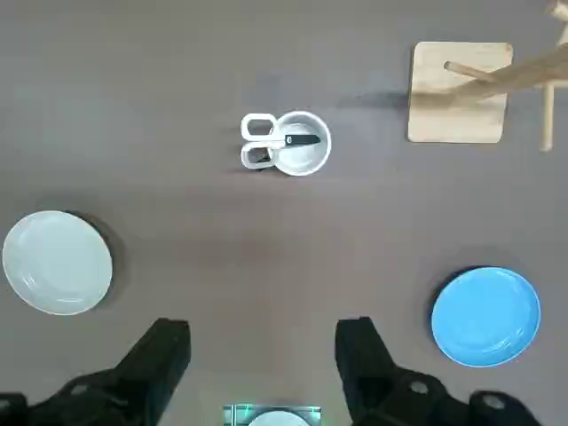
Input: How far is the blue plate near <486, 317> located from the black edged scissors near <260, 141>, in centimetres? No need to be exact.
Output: 53 centimetres
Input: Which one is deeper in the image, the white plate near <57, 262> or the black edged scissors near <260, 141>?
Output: The white plate
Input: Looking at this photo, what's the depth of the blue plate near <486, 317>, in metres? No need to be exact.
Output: 0.64 metres
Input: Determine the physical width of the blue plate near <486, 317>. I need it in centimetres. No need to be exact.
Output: 20 centimetres
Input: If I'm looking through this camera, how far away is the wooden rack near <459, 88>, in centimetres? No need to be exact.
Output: 56 centimetres
